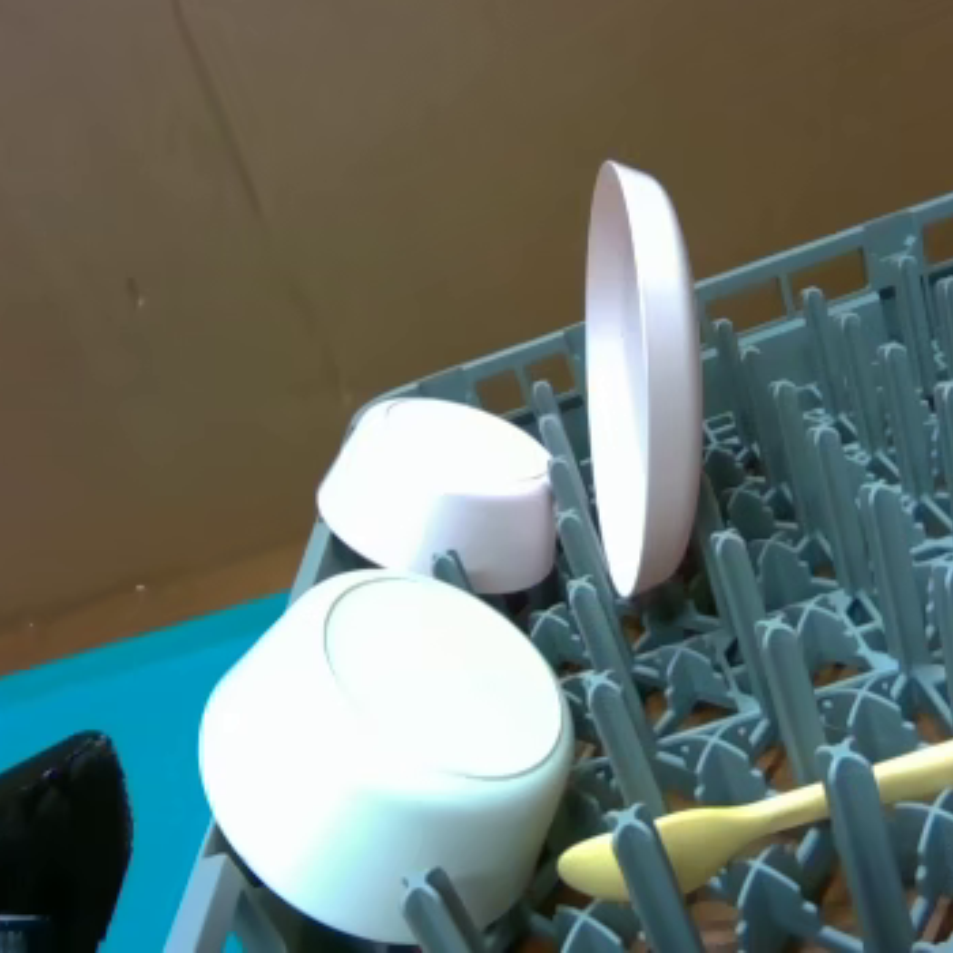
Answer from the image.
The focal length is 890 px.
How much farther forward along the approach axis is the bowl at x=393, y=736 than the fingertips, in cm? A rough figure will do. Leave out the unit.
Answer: 12
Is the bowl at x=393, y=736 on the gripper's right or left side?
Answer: left
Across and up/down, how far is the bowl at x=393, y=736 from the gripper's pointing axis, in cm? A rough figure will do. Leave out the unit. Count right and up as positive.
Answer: (-4, -10)
